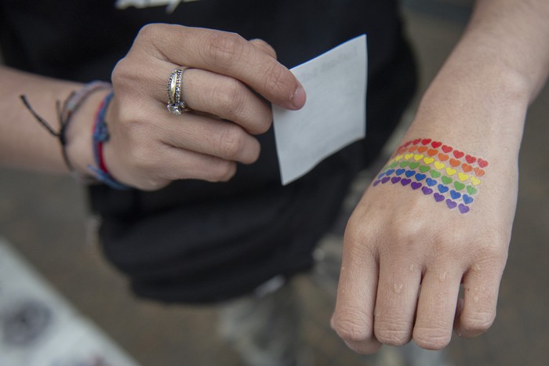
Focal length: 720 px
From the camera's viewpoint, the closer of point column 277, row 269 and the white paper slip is the white paper slip.
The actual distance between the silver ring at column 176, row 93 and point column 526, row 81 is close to 16.7cm.
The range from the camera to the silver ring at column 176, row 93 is 32.2cm.
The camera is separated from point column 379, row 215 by 32.1cm.
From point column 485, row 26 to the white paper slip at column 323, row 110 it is 9.3cm.
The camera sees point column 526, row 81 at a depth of 34.4cm.
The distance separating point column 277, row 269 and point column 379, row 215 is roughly 15.4cm.
